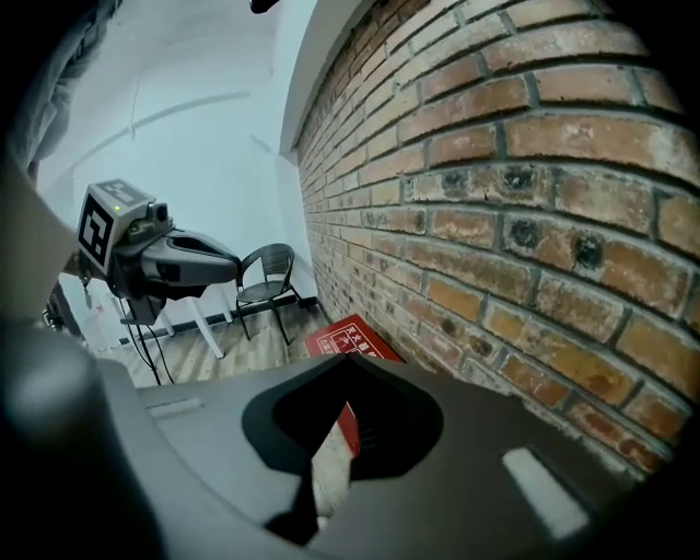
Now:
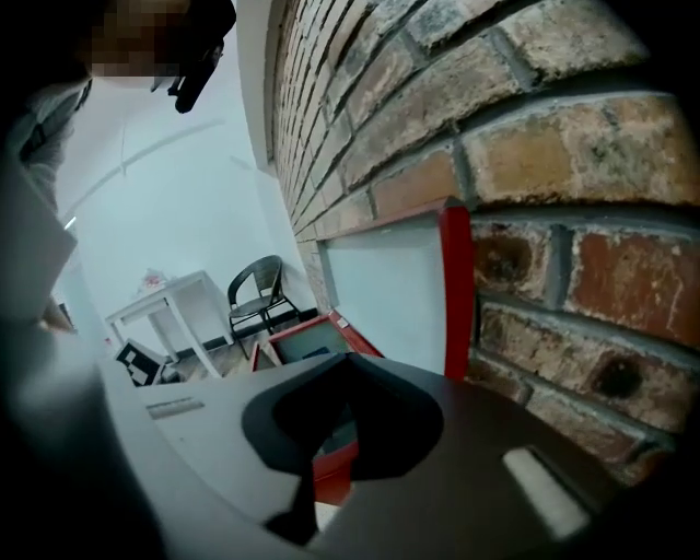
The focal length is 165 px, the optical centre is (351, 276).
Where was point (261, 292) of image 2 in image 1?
[267, 277]
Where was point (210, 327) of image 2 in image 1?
[211, 303]
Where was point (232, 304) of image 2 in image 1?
[239, 286]
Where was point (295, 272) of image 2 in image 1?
[302, 263]
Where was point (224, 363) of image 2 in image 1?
[224, 341]
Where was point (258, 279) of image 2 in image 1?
[266, 264]
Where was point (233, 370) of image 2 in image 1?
[234, 349]
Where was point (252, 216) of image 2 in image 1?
[266, 200]
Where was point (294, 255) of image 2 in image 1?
[304, 246]
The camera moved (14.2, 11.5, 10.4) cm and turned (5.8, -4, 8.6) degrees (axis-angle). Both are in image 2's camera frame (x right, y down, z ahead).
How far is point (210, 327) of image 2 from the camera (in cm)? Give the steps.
In image 1: (211, 303)
Lens distortion: too large to triangulate
Depth ≈ 129.1 cm
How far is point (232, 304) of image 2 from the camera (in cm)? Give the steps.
In image 1: (239, 286)
Lens distortion: too large to triangulate
Depth ≈ 114.0 cm
